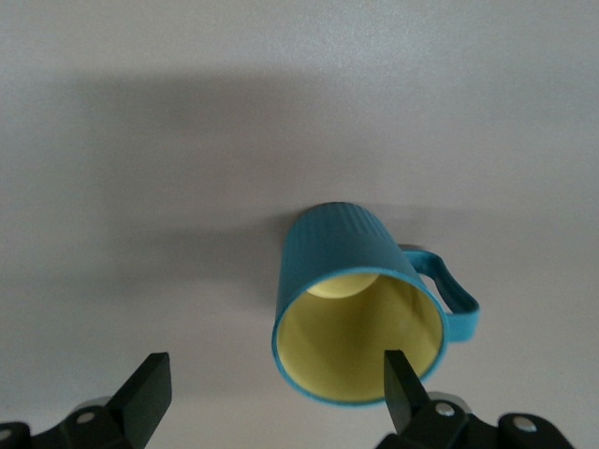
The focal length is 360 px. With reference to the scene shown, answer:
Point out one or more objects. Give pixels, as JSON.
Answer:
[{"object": "cup", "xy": [360, 310]}]

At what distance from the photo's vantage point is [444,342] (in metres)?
0.170

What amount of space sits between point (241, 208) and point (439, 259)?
0.438ft

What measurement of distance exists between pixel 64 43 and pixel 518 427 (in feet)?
0.858

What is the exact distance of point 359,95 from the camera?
0.212 m

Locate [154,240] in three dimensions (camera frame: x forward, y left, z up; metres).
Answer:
(0.242, 0.098, -0.010)

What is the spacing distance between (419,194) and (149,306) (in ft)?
0.673

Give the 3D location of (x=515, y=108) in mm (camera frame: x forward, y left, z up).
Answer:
(218, -130, 71)

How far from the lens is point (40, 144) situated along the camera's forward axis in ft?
0.707

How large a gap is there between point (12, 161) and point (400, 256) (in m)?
0.236

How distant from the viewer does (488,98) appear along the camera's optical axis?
21.5 centimetres

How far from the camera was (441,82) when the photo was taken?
0.211 m

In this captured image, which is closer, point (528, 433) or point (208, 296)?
point (528, 433)

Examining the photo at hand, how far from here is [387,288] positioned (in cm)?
23.4

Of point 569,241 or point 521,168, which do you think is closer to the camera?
point 521,168

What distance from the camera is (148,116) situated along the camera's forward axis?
0.212 m

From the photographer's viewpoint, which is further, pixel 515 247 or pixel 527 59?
pixel 515 247

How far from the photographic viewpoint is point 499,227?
24.8 cm
